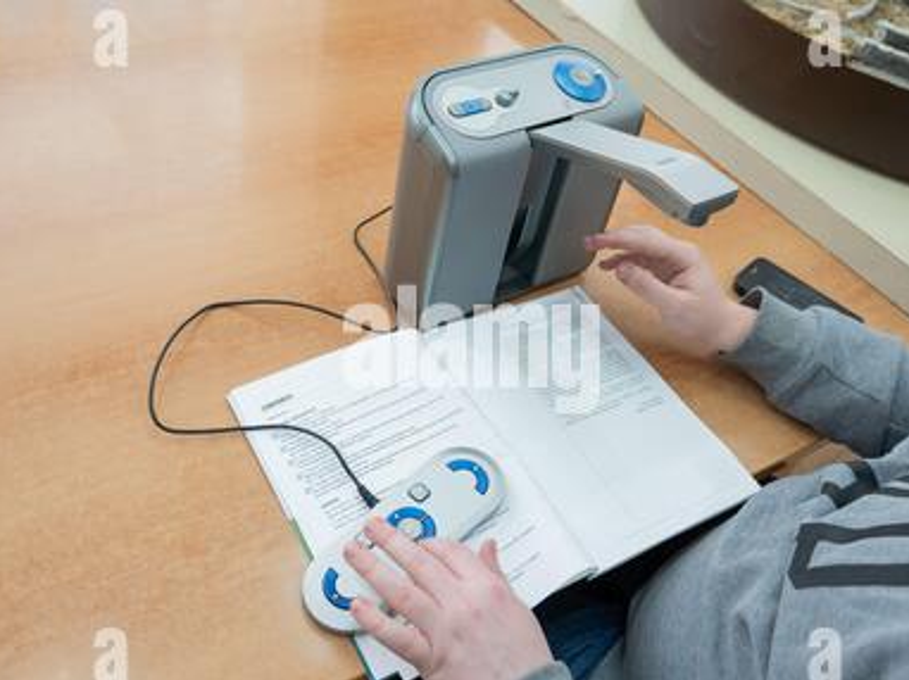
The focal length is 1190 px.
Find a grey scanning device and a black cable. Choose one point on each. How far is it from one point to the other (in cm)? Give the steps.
Grey scanning device: pixel (522, 179), depth ≈ 89.8 cm
Black cable: pixel (270, 426), depth ≈ 87.4 cm
Gap across the image ≈ 26.4 cm
Depth gap = 89.8 - 87.4 = 2.4 cm
Total distance = √(gap across the image² + depth gap²) = √(26.4² + 2.4²) = 26.5 cm
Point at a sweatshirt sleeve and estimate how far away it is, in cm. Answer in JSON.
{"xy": [850, 376], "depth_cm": 91.9}
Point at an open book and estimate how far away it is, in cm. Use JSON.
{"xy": [515, 412], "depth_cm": 91.8}
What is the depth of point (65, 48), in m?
1.116
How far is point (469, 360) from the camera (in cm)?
94.8
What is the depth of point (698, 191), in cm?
84.5
